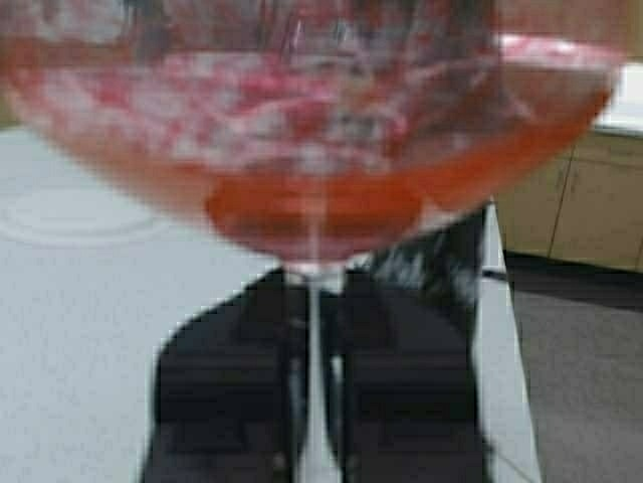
### Identify whichever of the spot at (611,367) and the spot at (167,324) lies farther from the camera.
the spot at (611,367)

### Which one is less deep in the scene, the spot at (620,324) or the spot at (94,300)?
the spot at (94,300)

### What's the range from the camera to the spot at (65,324)? [centimeters] Round it.
53cm

### the spot at (525,340) vs the spot at (631,193), which is further away
the spot at (631,193)

### distance the spot at (611,367) and the spot at (167,324)
[centimeters] Round it.
208cm

### The spot at (65,324) and the spot at (94,300): distance? [centimeters] Round it.
5cm

